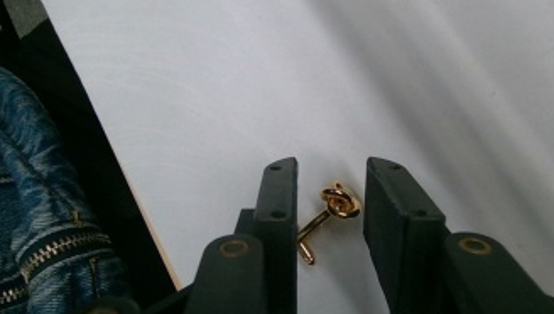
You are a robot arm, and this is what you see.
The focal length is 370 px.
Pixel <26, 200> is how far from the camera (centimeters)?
16.7 centimeters
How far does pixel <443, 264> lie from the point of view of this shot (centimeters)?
6.4 centimeters
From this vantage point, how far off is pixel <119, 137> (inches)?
5.5 inches
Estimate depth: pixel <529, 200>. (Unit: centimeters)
10.6 centimeters
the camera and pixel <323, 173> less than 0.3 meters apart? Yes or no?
Yes
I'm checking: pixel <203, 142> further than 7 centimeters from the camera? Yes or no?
Yes
